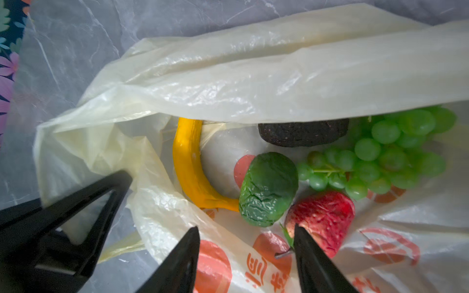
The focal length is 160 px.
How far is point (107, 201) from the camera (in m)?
0.148
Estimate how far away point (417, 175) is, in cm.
13.0
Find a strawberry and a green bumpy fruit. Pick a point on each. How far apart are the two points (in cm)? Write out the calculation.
Strawberry: at (325, 220), depth ≈ 14.5 cm
Green bumpy fruit: at (269, 187), depth ≈ 14.9 cm
Offset across the image ≈ 5.5 cm
Depth offset = 14.9 - 14.5 = 0.4 cm
Straight-line distance = sqrt(offset across the image^2 + depth offset^2) = sqrt(5.5^2 + 0.4^2) = 5.5 cm
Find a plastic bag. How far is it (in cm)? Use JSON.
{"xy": [253, 76], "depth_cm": 8.0}
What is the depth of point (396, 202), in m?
0.147
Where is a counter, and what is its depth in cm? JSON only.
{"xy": [76, 38], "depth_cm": 30.2}
